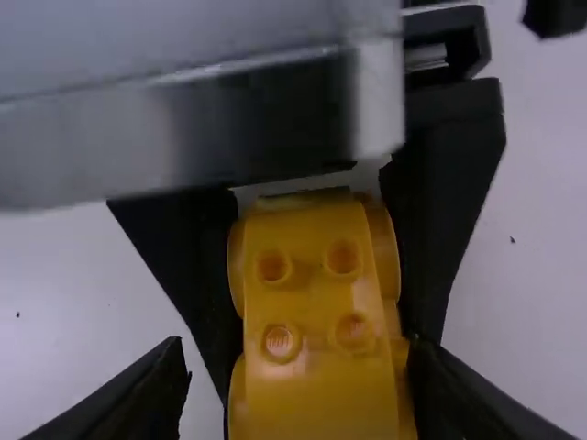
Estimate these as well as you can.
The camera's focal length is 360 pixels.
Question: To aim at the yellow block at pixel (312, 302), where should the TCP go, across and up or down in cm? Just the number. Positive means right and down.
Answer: 0.4, -1.7

